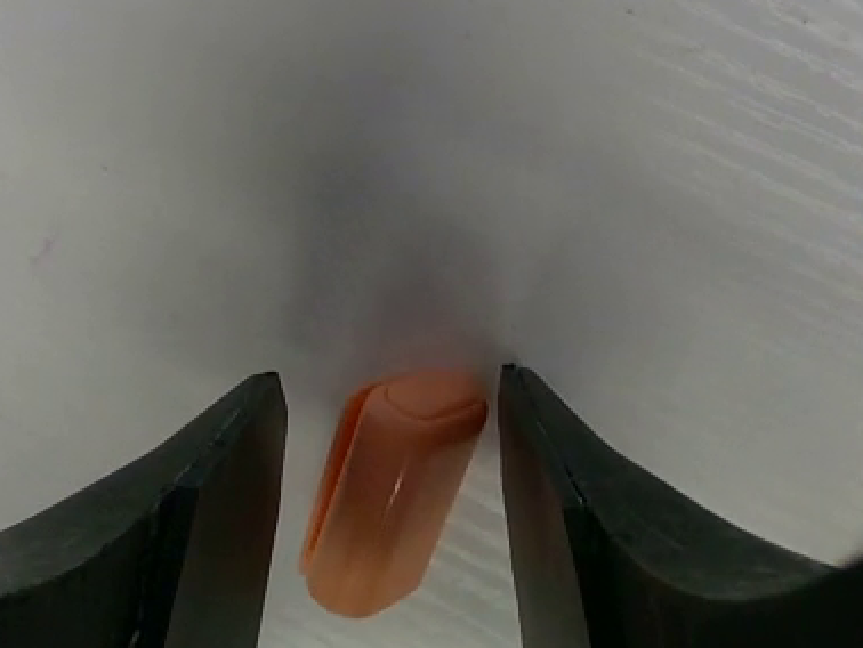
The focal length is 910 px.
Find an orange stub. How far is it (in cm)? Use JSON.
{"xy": [409, 427], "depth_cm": 13.5}
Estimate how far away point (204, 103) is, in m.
0.144
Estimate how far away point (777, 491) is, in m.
0.146
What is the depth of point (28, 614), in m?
0.055
